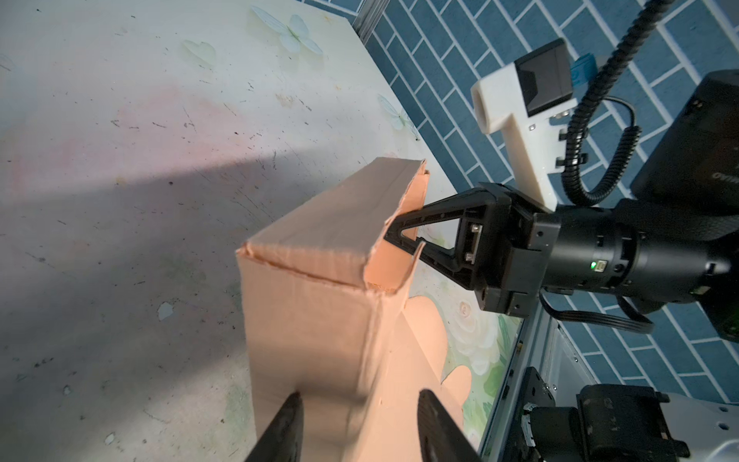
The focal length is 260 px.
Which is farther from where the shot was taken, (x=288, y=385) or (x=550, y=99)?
(x=550, y=99)

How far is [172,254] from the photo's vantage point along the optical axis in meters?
0.211

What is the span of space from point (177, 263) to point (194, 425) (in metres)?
0.113

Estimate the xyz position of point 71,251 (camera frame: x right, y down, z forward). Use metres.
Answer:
(-0.197, -0.001, 0.177)

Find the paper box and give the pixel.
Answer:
(312, 320)

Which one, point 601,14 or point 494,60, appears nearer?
point 601,14

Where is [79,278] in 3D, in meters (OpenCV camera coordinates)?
(-0.189, 0.015, 0.174)

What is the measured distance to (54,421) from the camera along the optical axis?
0.476 ft

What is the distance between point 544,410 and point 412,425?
227 millimetres

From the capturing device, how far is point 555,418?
34.2cm

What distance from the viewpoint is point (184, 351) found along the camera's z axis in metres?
0.191

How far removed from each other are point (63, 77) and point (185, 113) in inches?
3.29

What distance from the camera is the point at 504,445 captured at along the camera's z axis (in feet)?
1.112

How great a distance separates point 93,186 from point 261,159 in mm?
144

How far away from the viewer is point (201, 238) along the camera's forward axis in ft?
0.749

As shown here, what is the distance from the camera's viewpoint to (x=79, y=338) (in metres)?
0.163

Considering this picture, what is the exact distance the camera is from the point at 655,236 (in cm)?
16.3

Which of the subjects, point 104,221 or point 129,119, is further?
point 129,119
